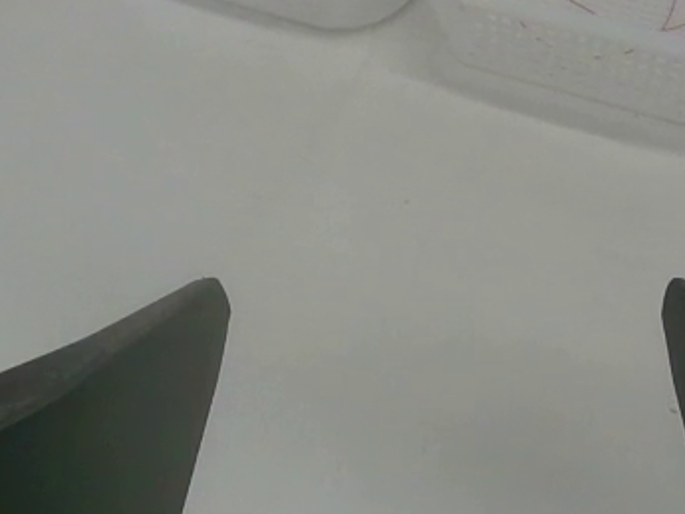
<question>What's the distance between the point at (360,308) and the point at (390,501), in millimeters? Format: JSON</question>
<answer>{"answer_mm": 118}</answer>
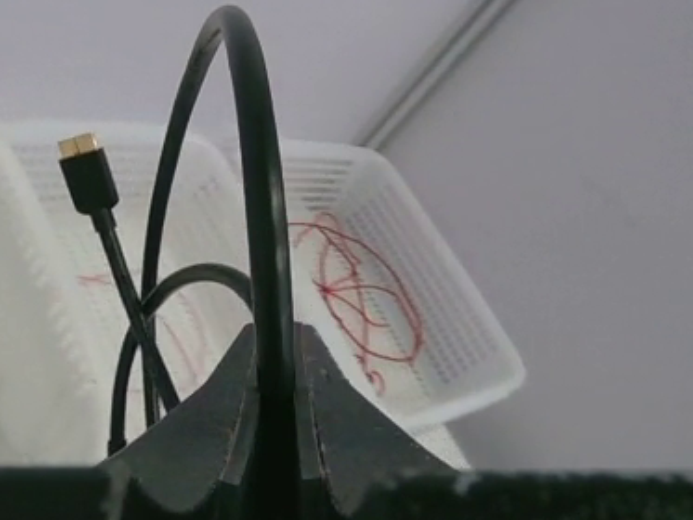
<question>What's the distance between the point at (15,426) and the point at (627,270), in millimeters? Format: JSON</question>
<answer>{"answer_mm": 608}</answer>
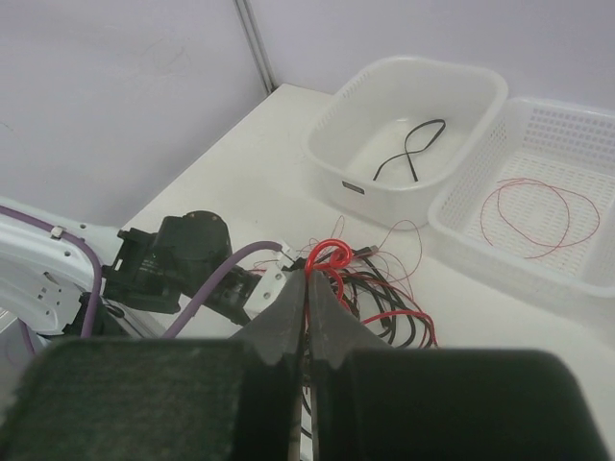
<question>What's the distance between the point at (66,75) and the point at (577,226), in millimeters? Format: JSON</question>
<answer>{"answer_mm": 965}</answer>
